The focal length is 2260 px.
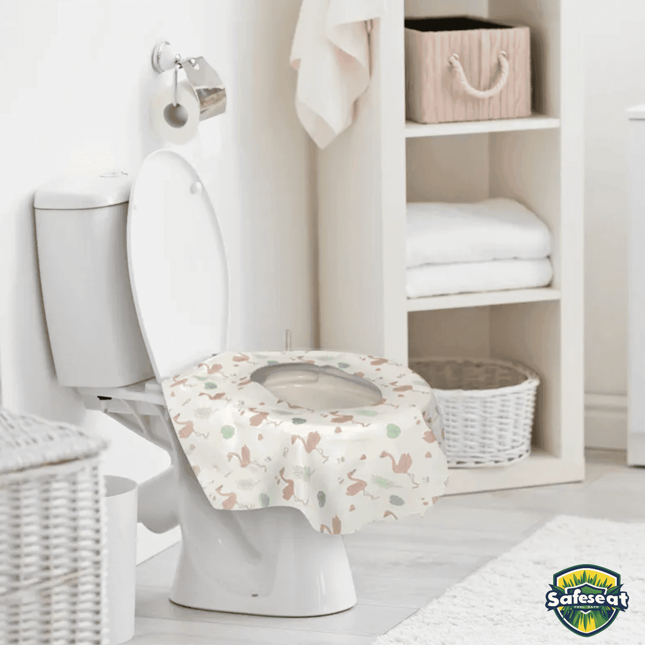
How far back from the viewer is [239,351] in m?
4.51

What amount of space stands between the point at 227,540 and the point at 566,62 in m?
1.47

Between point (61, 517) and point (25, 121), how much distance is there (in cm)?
102

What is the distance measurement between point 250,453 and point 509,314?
6.53 feet

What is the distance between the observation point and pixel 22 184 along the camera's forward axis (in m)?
3.52

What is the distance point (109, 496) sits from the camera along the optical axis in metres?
3.48

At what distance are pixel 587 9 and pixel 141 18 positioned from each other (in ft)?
5.51

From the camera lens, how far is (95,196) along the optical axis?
11.5 ft

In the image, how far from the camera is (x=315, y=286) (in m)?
5.27

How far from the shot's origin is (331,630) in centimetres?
361

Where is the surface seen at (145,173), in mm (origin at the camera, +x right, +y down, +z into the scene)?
(-287, -243, 3671)

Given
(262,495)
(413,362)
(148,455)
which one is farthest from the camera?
(413,362)

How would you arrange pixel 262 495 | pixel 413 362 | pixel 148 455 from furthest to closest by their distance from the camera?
pixel 413 362, pixel 148 455, pixel 262 495

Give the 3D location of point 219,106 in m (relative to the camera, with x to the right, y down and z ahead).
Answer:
(-0.19, -0.39, 4.11)

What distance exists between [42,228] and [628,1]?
7.11 feet

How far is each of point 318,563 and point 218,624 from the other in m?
0.19

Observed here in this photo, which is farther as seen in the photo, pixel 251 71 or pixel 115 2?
pixel 251 71

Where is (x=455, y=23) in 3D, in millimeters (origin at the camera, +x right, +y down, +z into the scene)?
(294, -662, 4995)

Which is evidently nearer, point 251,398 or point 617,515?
point 251,398

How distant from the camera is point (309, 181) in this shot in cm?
518

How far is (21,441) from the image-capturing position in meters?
2.63

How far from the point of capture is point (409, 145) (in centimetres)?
538

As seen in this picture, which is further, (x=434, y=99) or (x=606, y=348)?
(x=606, y=348)
